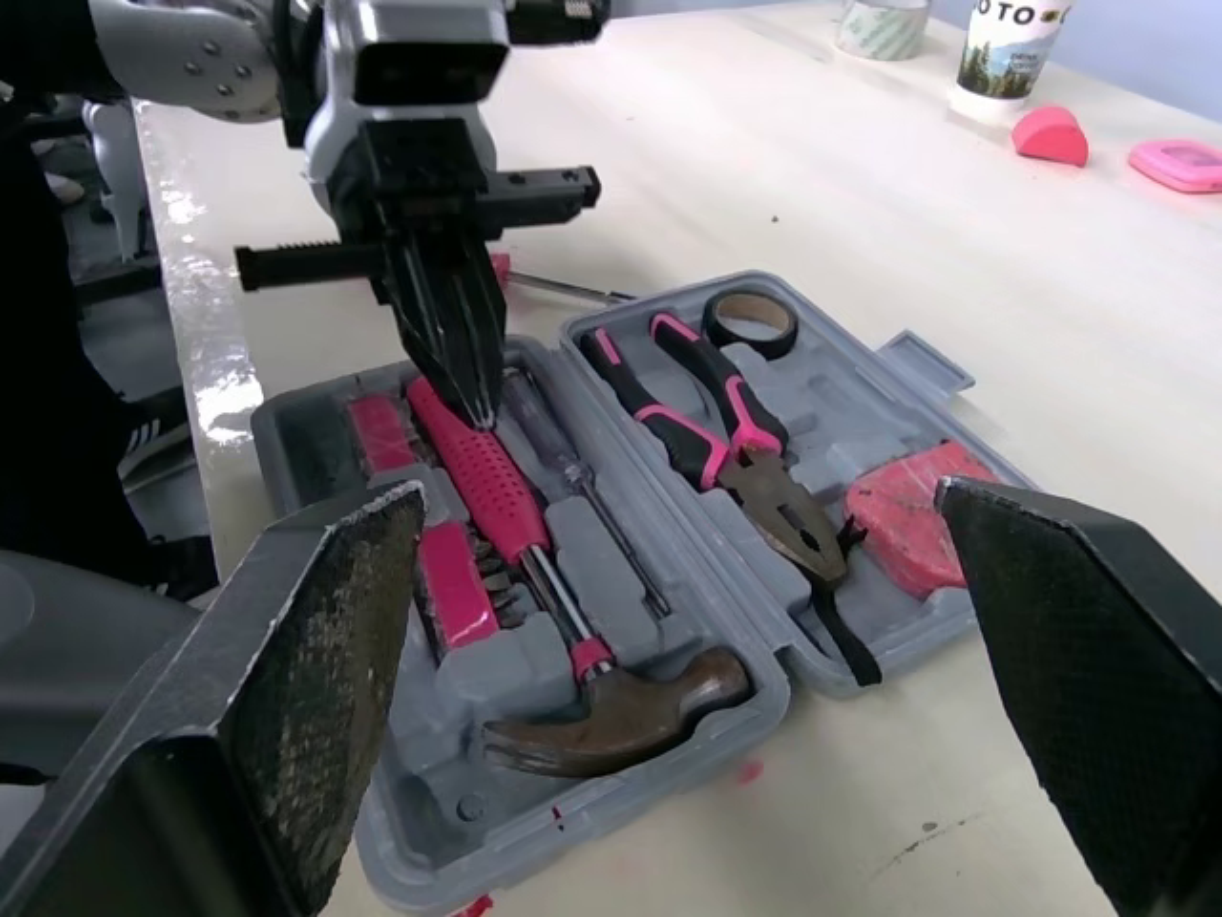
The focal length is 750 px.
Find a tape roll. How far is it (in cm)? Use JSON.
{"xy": [881, 29], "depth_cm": 69.1}
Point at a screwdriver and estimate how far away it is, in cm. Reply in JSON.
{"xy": [524, 402], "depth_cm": 30.0}
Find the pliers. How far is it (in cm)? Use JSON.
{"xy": [745, 467], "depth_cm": 28.2}
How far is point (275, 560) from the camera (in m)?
0.07
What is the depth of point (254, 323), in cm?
35.1
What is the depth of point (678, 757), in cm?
19.4
